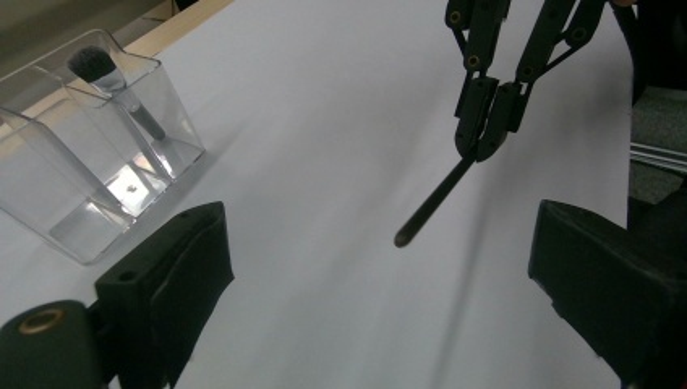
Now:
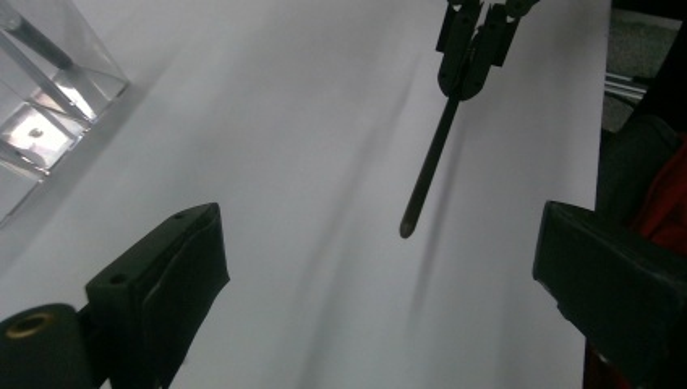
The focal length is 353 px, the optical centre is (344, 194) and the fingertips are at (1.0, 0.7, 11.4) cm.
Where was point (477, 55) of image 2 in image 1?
[491, 117]
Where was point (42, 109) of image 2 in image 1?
[139, 170]
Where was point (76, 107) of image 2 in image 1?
[164, 169]
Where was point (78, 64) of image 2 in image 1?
[169, 136]
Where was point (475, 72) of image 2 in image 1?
[490, 133]
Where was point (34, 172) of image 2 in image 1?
[125, 219]
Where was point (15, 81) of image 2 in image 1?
[123, 148]
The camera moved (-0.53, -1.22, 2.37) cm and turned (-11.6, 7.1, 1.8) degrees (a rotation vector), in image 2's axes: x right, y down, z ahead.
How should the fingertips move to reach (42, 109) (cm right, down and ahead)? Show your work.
Match in image 1: (139, 170)
Lens distortion: small
Corrected for the turn = (139, 170) rotated by (11.6, -7.1, -1.8) degrees = (65, 99)
Shift in x = 65 − 42 = 23 px
Pixels from centre = 65 − 344 = -279 px
Depth = (focal length × move right − pixels from centre × move ahead) ÷ shift = (353 × (-0.53) − (-279) × 2.37) ÷ 23 = (-187.09 − (-661.23)) ÷ 23 = 474.14 ÷ 23 = 20.6 cm
Right of the camera ≈ -17.8 cm
Down from the camera ≈ -5.0 cm
From the fingertips = (right, down, depth) − fingertips = (-17.8, -5.0, 20.6) − (1.0, 0.7, 11.4) = (-18.8, -5.7, 9.2) cm
Between the fingers? no
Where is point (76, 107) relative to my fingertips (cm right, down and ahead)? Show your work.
Match in image 1: (164, 169)
Lens distortion: small
Corrected for the turn = (164, 169) rotated by (11.6, -7.1, -1.8) degrees = (95, 97)
Shift in x = 95 − 76 = 19 px
Pixels from centre = 95 − 344 = -249 px
Depth = (focal length × move right − pixels from centre × move ahead) ÷ shift = (353 × (-0.53) − (-249) × 2.37) ÷ 19 = (-187.09 − (-590.13)) ÷ 19 = 403.04 ÷ 19 = 21.2 cm
Right of the camera ≈ -16.3 cm
Down from the camera ≈ -5.3 cm
From the fingertips = (right, down, depth) − fingertips = (-16.3, -5.3, 21.2) − (1.0, 0.7, 11.4) = (-17.3, -6.0, 9.8) cm
Between the fingers? no
